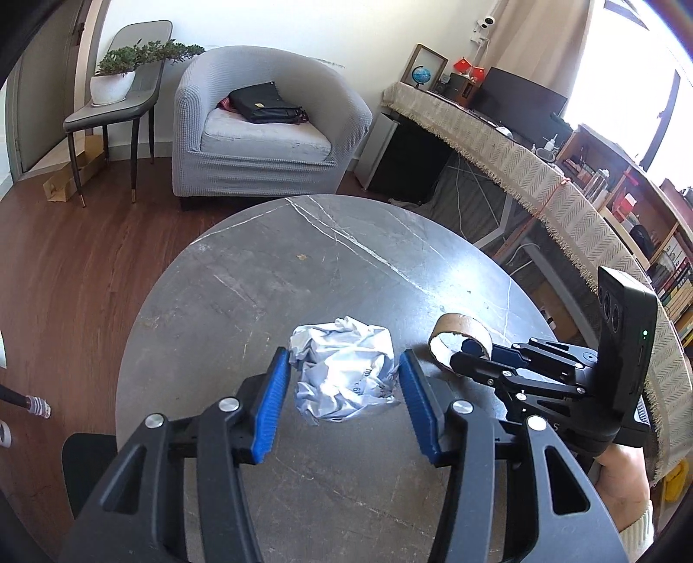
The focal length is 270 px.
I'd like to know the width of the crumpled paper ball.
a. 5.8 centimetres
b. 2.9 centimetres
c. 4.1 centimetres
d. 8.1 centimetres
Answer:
c. 4.1 centimetres
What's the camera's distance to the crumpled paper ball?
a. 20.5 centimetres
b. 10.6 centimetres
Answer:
b. 10.6 centimetres
